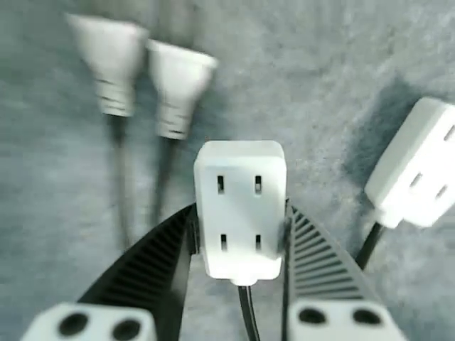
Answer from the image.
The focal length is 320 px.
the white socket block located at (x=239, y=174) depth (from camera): 11.5 centimetres
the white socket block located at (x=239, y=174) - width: 3.3 centimetres
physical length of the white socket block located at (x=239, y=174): 6.2 centimetres
